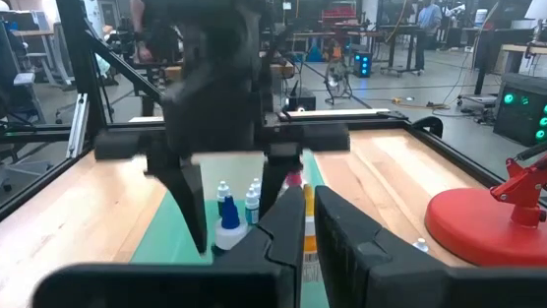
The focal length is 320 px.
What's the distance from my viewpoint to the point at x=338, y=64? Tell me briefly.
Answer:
I'd estimate 14.3 feet.
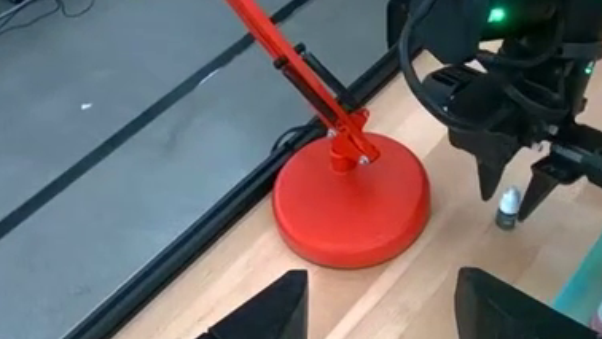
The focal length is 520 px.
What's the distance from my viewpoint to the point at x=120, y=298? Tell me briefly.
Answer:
I'd estimate 1.5 feet.
